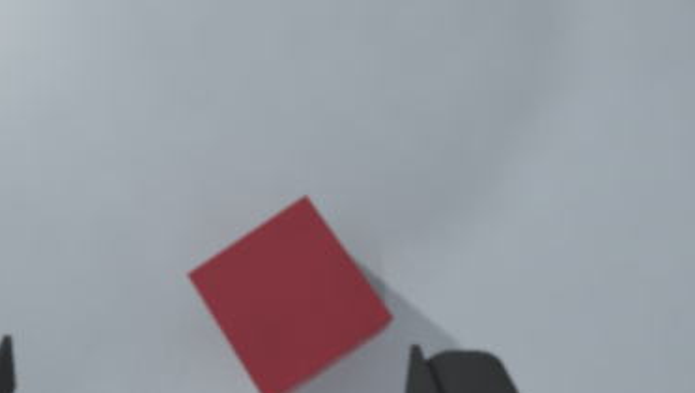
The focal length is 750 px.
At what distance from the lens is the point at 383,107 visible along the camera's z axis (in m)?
0.25

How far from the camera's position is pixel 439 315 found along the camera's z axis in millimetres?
232

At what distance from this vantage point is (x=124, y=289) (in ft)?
0.76

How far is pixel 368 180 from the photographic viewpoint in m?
0.24

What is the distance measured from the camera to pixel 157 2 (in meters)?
0.26

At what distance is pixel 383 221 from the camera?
0.24 meters

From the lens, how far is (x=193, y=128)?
0.25 m

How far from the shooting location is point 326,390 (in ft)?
0.74
